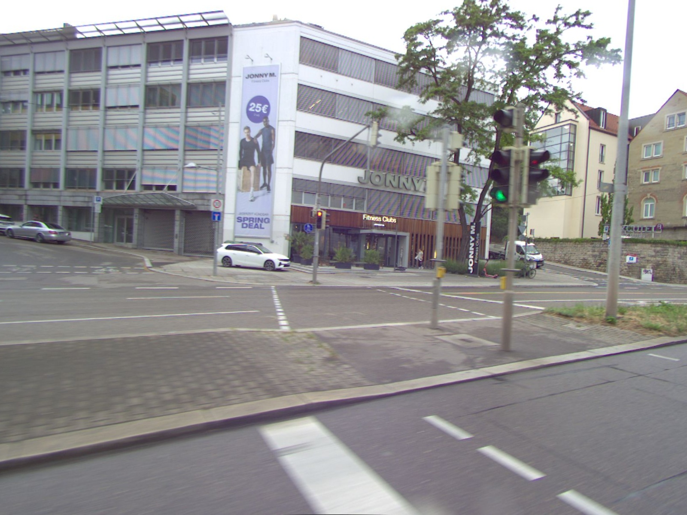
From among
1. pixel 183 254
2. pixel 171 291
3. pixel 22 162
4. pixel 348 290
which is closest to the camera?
pixel 171 291

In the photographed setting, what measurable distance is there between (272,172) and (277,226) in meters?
3.79

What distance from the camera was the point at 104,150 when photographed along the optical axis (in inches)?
1374

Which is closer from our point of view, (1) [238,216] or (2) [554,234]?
(1) [238,216]

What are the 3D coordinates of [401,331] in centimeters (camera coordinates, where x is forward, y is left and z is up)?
(751, -103, -126)

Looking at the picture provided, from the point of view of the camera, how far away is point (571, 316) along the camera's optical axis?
9689 millimetres

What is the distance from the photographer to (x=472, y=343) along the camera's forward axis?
7096mm

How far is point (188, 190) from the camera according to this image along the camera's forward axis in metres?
32.8

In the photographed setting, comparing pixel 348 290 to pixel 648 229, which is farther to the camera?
pixel 648 229

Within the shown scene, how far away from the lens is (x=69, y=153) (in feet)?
118

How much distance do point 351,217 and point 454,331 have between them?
25.7 m

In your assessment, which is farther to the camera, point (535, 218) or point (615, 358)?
point (535, 218)

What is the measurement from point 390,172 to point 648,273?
88.5 feet

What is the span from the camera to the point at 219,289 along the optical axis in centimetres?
1492

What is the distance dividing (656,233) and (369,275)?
140 ft

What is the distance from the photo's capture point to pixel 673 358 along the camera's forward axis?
6.66 meters

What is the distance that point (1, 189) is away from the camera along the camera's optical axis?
1475 inches

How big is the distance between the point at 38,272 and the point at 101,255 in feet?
23.3

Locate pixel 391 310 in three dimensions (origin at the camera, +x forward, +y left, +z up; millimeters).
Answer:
(10665, -1202, -1271)

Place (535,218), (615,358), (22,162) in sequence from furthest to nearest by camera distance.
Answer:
(535,218) → (22,162) → (615,358)

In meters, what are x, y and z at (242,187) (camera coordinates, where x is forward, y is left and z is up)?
(31.48, 7.55, 5.03)

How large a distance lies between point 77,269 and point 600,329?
1984cm

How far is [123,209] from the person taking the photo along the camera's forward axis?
3791 cm
